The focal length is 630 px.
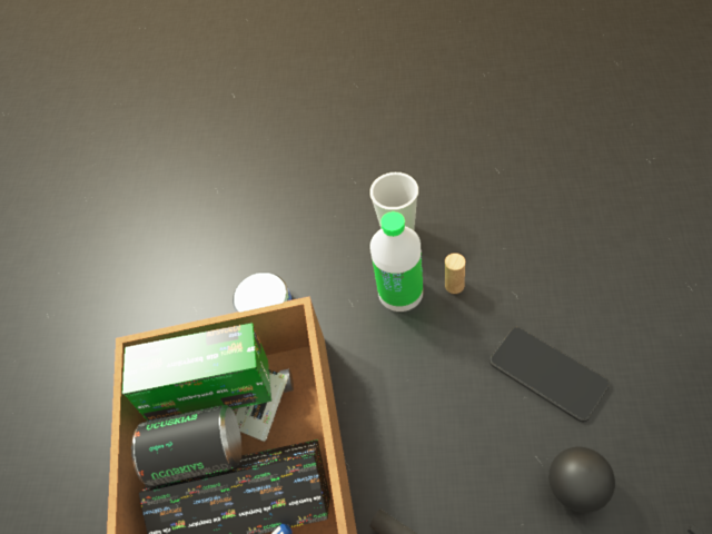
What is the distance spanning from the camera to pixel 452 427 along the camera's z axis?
835 mm

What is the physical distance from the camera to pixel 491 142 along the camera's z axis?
1104mm

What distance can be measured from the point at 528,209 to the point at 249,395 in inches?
20.97

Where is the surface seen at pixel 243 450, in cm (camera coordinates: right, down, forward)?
(-15.1, 24.5, 84.8)

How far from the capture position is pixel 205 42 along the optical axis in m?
1.360

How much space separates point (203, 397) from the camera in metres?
0.766

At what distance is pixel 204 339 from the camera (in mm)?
759

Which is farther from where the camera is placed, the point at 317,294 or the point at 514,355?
the point at 317,294

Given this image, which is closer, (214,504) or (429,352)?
(214,504)

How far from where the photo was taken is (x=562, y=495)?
0.725m

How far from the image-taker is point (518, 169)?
1.063 meters

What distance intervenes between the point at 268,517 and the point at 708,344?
618 millimetres

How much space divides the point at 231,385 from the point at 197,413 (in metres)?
0.050

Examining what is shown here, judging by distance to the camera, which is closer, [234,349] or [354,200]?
[234,349]

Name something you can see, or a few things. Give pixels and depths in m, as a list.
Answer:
- ball (582, 480): 0.711 m
- cylinder (454, 273): 0.898 m
- cup (395, 195): 0.983 m
- box (197, 373): 0.732 m

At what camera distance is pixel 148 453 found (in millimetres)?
716

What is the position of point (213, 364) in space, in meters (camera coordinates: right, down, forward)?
(-0.166, 0.113, 0.737)

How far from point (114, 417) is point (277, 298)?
0.918ft
